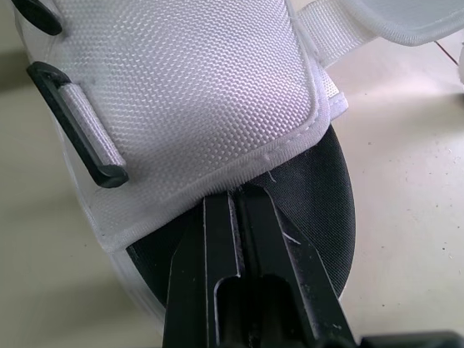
What's the grasp width for the white webbing strap located at (333, 33)? Use cm.

1.9

